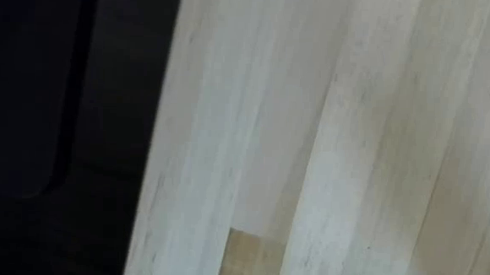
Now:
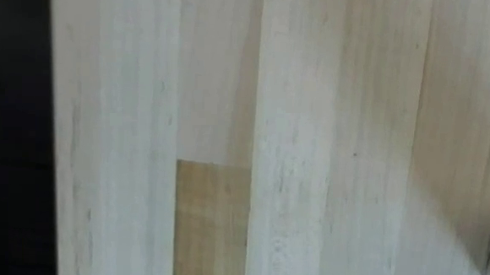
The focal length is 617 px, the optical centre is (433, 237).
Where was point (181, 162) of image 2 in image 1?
[233, 230]
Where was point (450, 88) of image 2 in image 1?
[450, 211]
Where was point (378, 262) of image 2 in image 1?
out of view
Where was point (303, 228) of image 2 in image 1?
out of view
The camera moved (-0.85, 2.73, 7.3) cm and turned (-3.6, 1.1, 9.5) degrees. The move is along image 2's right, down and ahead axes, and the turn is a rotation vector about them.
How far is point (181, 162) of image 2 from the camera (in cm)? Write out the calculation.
In image 1: (233, 230)
Lens distortion: small
With the camera's turn undone = (233, 230) rotated by (3.6, -1.1, -9.5) degrees = (218, 226)
Shift in y = 226 - 162 = 64 px
Pixels from centre = 226 - 237 = -11 px
Depth = (focal length * move down - pixels from centre * move ahead) / shift = (617 * 2.73 - (-11) * 7.3) / 64 = (1684.41 - (-80.3)) / 64 = 1764.71 / 64 = 27.6 cm
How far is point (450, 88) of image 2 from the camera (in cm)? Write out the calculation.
In image 1: (450, 211)
Lens distortion: small
With the camera's turn undone = (450, 211) rotated by (3.6, -1.1, -9.5) degrees = (430, 171)
Shift in y = 171 - 88 = 83 px
Pixels from centre = 171 - 237 = -66 px
Depth = (focal length * move down - pixels from centre * move ahead) / shift = (617 * 2.73 - (-66) * 7.3) / 83 = (1684.41 - (-481.8)) / 83 = 2166.21 / 83 = 26.1 cm
